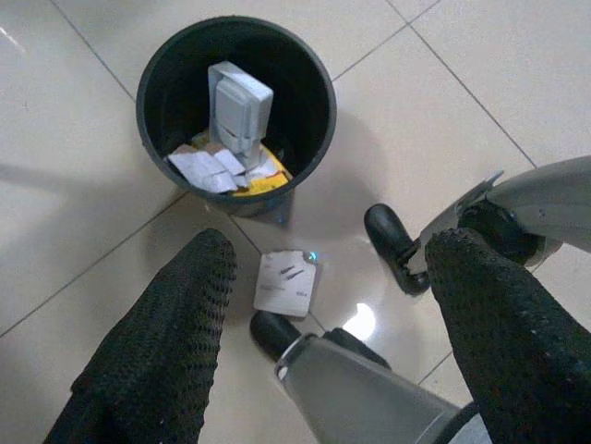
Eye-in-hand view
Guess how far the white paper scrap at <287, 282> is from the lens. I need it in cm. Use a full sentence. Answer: The camera sees the white paper scrap at <287, 282> at a depth of 66.1 cm.
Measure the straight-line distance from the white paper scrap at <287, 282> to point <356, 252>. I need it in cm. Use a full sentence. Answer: The 3D distance between the white paper scrap at <287, 282> and point <356, 252> comes to 14.2 cm.
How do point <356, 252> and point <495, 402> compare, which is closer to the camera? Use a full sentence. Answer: Looking at point <356, 252> and point <495, 402>, the camera sits closer to point <495, 402>.
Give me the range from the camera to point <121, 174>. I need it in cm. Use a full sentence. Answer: Seen from the camera, point <121, 174> lies at a depth of 66.4 cm.
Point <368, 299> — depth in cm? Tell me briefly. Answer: By my estimate, point <368, 299> is 69.2 cm from the camera.
